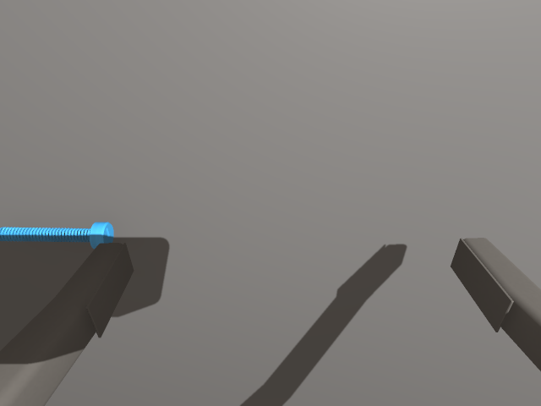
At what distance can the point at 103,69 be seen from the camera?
0.09m

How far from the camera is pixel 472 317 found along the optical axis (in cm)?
15.6

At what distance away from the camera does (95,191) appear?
0.11 meters

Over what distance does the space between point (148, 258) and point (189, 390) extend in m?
0.10

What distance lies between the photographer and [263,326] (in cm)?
15.5

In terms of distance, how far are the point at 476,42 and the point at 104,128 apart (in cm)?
10.9

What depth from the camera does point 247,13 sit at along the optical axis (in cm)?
8.6

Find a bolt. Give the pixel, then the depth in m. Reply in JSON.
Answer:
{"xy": [61, 234], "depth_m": 0.115}

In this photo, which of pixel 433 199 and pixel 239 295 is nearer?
pixel 433 199

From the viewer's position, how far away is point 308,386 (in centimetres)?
18.5

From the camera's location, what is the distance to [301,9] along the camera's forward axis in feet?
0.28

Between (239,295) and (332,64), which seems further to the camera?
(239,295)

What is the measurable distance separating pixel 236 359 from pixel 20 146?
0.13 metres

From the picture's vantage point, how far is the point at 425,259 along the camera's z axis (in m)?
0.14

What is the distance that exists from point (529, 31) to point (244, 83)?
3.07 inches

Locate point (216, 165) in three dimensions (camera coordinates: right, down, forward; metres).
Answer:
(-0.018, -0.012, 0.109)

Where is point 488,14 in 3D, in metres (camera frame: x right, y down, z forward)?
(0.057, -0.049, 0.087)

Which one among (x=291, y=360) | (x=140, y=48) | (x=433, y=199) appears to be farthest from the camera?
(x=291, y=360)
